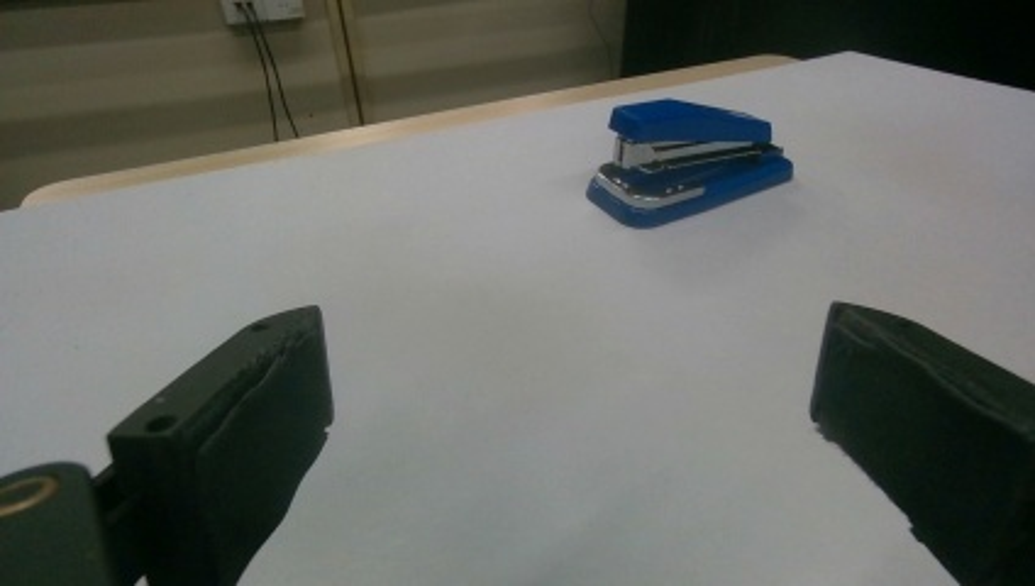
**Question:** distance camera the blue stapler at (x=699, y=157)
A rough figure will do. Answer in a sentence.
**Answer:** The depth of the blue stapler at (x=699, y=157) is 12 inches.

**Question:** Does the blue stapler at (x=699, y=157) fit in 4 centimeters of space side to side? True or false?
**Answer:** false

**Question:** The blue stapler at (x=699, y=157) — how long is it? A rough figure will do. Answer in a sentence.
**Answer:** The true length of the blue stapler at (x=699, y=157), not its pixel size, is 4 inches.

